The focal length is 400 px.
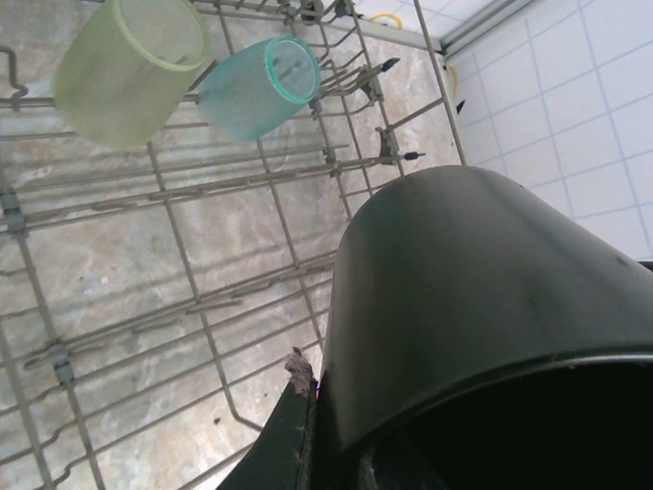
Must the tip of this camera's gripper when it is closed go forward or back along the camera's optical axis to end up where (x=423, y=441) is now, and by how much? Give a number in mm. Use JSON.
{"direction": "forward", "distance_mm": 19}

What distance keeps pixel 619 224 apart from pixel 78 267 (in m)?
0.703

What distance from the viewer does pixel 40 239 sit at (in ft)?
1.047

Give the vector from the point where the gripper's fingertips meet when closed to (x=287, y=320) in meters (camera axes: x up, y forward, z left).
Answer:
(-0.046, 0.340, 0.043)

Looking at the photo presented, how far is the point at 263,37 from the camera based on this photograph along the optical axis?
1.566 ft

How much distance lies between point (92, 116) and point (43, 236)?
11.3 cm

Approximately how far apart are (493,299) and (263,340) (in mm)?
372

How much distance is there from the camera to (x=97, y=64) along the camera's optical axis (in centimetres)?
24.5

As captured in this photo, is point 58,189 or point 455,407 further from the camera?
point 58,189

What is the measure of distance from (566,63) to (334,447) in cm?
73.9

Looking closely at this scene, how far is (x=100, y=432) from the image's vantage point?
1.048 feet

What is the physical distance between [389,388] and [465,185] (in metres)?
0.066

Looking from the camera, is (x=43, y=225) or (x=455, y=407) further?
(x=43, y=225)

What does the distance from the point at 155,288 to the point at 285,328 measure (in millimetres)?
139

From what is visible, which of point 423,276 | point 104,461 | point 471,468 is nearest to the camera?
point 423,276

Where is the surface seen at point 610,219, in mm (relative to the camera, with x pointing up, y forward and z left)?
(41, 604, -435)

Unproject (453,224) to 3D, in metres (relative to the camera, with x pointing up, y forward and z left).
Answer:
(0.005, 0.090, -0.029)

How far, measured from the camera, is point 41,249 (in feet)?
1.044

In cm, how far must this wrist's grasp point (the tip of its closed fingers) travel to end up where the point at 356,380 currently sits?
2.8

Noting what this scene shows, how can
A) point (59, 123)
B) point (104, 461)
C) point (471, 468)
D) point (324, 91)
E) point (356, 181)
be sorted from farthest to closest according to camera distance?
1. point (356, 181)
2. point (324, 91)
3. point (59, 123)
4. point (104, 461)
5. point (471, 468)

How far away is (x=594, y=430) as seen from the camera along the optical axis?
104 mm

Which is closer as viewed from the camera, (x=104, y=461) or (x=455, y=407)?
(x=455, y=407)

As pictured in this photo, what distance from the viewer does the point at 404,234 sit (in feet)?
0.308

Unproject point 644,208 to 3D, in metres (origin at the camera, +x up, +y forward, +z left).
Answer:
(0.055, 0.569, -0.460)

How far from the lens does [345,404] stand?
0.068 m

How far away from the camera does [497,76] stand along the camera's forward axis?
704mm

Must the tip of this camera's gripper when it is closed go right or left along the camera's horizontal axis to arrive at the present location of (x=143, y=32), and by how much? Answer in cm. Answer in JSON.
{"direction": "left", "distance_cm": 10.8}
